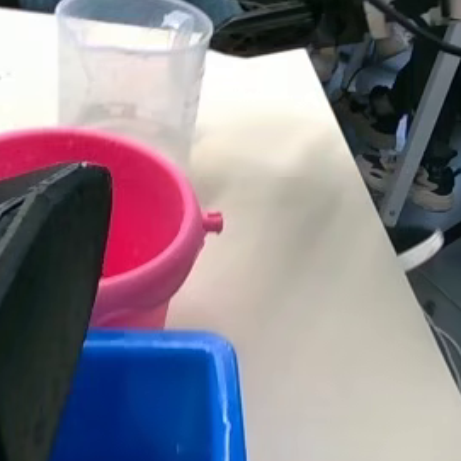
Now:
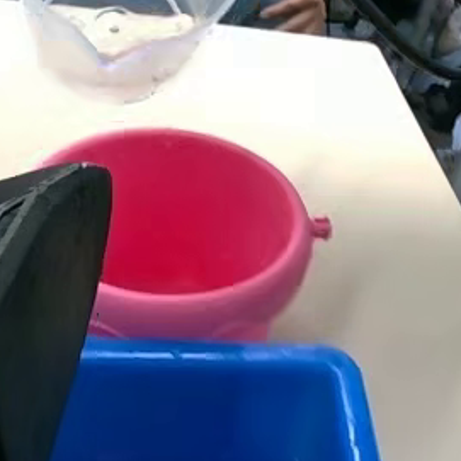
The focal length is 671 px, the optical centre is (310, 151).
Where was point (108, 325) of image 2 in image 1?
hidden
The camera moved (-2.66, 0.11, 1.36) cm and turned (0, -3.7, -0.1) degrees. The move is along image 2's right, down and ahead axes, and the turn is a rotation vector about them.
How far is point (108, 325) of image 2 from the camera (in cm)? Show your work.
Match in image 1: hidden, so can't triangulate
Estimated depth: about 23.4 cm
